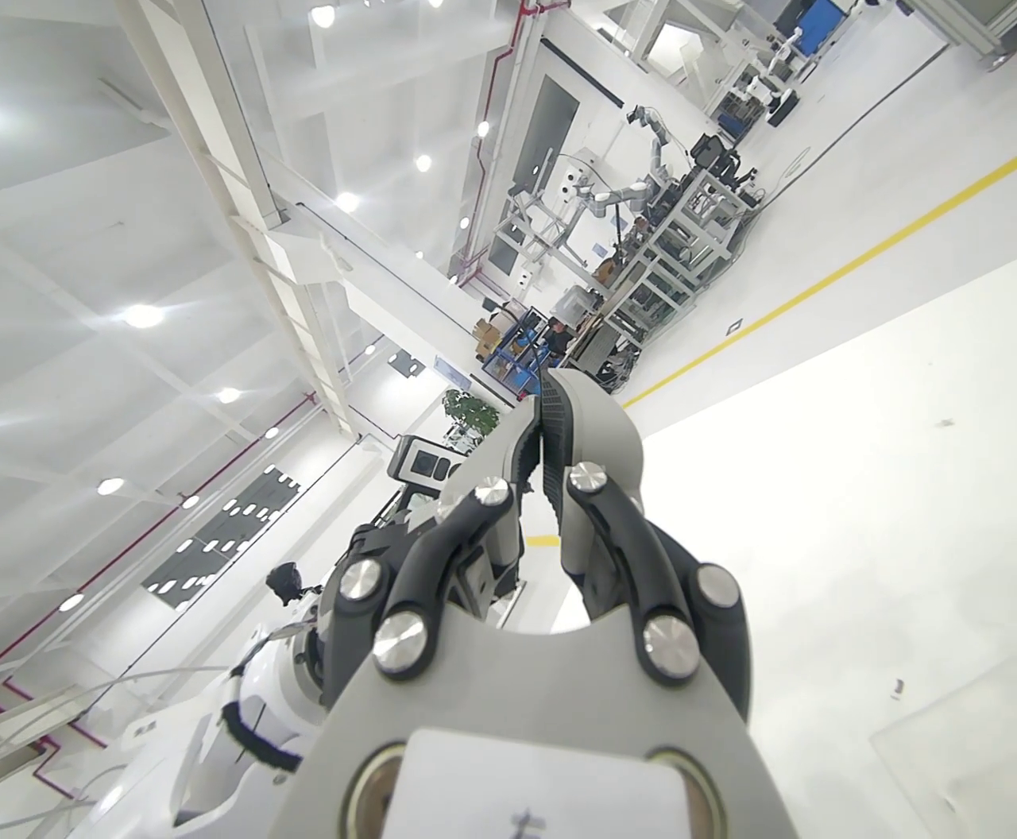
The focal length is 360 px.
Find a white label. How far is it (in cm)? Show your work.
Position in the image: (461, 785)
Endpoints: (396, 784), (682, 784)
Apparent size = 682 - 396 = 286 px
Physical size ≈ 3.7 cm
Distance from the camera = focal length × physical size / apparent size = 360 × 3.7 / 286 = 4.7 cm
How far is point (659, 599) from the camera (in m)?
0.063
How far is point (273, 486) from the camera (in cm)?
567.3
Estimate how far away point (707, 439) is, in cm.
56.8
